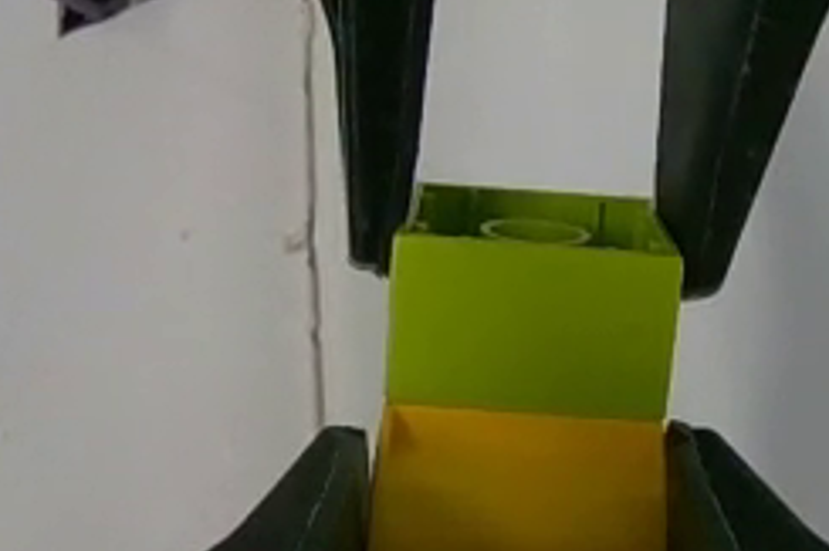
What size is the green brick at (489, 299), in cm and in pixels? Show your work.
True size ≈ 3.1 cm
Opposite edges: (390, 292), (674, 312)
Size in pixels = sqrt((674 - 390)^2 + (312 - 292)^2) = 285 px
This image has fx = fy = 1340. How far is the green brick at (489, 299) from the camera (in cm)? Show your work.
Depth = focal length * true size / size in pixels = 1340 * 3.1 / 285 = 14.6 cm
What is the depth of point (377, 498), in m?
0.140
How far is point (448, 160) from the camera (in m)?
0.472
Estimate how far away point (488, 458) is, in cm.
14.2
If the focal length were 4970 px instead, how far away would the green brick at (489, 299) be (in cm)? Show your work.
Depth = focal length * true size / size in pixels = 4970 * 3.1 / 285 = 54.1 cm
